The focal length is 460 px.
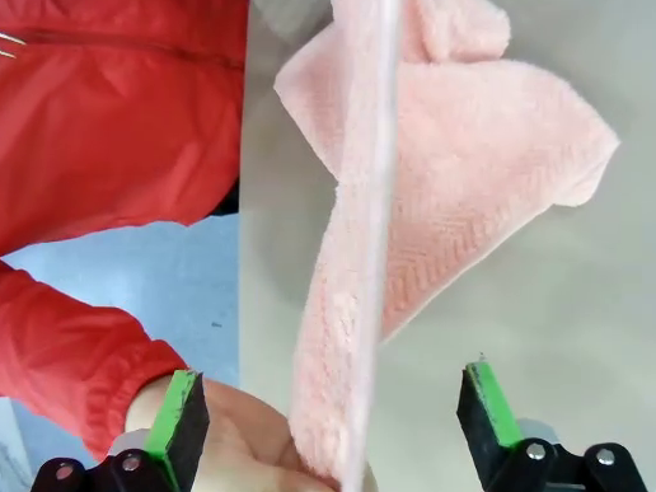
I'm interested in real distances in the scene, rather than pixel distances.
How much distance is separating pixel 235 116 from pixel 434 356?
381 mm

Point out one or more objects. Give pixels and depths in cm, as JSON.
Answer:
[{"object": "towel", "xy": [464, 179], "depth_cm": 39.5}]

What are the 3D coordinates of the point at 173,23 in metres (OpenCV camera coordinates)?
(-0.161, -0.231, 0.422)

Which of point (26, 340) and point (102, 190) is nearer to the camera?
point (26, 340)

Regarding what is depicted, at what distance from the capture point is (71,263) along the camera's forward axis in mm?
2084

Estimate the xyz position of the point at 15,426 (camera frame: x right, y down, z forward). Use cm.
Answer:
(-238.6, 136.5, 275.2)

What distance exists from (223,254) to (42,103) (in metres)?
1.382

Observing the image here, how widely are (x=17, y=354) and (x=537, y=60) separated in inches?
21.44

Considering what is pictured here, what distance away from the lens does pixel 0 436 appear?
115.63 inches

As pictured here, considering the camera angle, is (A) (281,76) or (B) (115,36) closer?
(B) (115,36)

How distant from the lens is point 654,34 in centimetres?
36.1

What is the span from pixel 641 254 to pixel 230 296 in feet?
4.876

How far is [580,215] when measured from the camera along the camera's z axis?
43.1 cm

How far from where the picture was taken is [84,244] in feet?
6.627

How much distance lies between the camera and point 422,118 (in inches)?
14.90

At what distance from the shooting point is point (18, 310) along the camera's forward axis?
1.008ft

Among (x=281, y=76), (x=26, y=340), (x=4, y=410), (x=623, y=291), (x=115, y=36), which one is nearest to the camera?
(x=26, y=340)

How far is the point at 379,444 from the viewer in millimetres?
567
